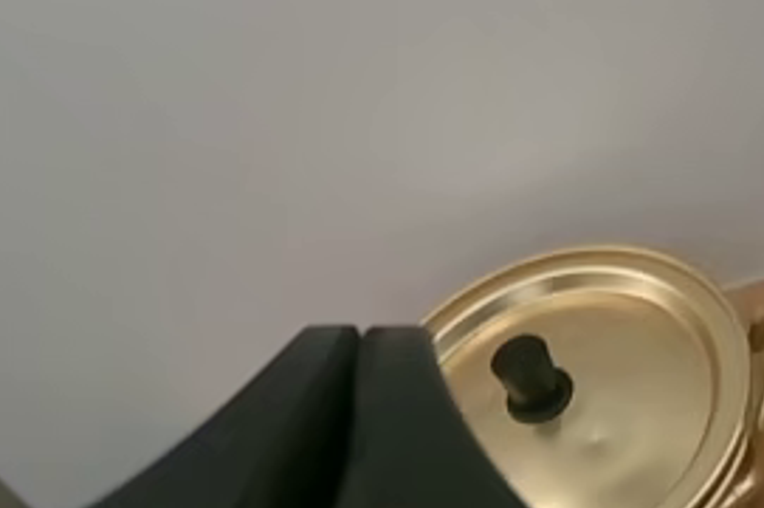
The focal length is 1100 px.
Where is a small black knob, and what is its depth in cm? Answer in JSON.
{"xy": [537, 376], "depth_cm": 42.1}
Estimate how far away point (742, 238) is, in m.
0.532
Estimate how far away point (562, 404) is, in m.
0.423
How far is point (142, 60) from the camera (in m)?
0.477
